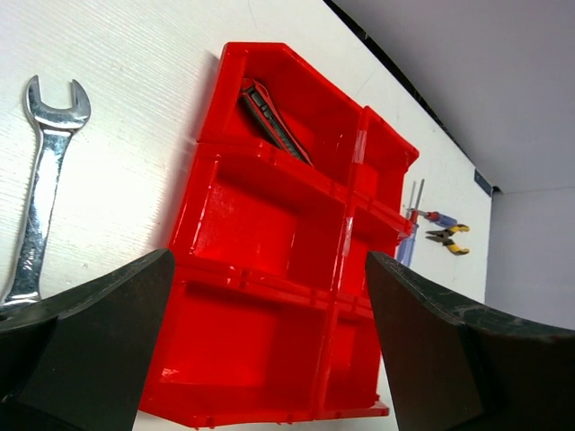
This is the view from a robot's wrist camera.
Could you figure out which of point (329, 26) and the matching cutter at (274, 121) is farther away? My answer is point (329, 26).
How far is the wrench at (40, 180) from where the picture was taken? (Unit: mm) About 284 mm from the camera.
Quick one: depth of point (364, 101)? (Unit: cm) It's about 57.4 cm away.
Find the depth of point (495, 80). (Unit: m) Around 0.633 m.
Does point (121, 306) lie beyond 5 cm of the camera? Yes.
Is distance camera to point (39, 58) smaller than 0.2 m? No.
